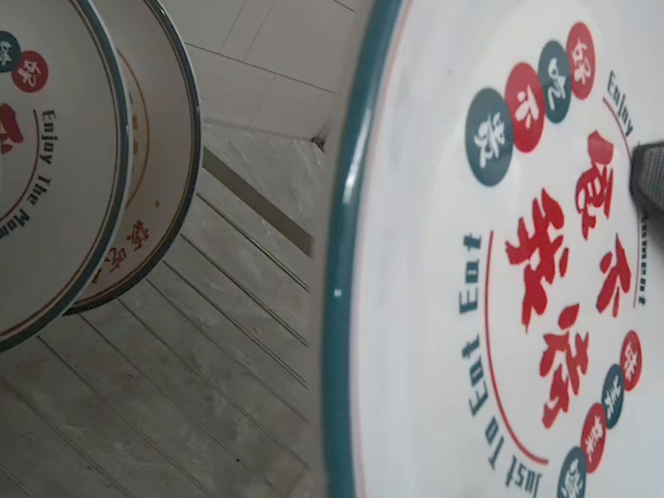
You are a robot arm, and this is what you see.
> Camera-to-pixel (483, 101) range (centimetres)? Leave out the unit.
10
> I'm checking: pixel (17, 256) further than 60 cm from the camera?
No.
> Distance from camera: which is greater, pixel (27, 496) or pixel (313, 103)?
pixel (313, 103)
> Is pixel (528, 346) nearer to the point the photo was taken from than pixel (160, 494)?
Yes.
